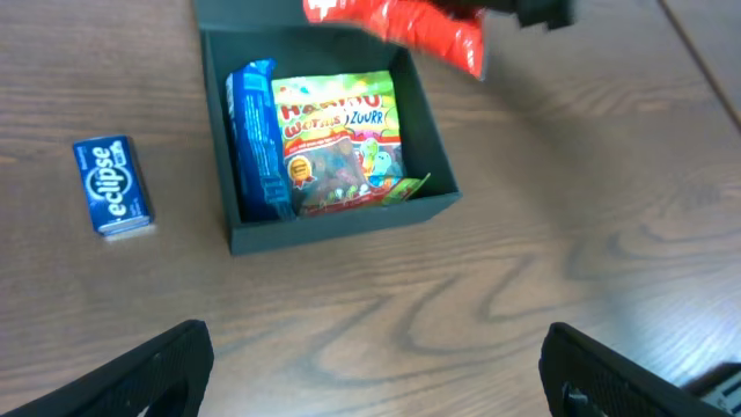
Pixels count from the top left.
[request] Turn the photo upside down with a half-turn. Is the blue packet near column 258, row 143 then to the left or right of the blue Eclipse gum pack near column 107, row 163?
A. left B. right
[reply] A.
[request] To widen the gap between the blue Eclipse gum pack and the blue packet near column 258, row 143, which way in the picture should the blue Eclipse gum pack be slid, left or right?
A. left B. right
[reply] A.
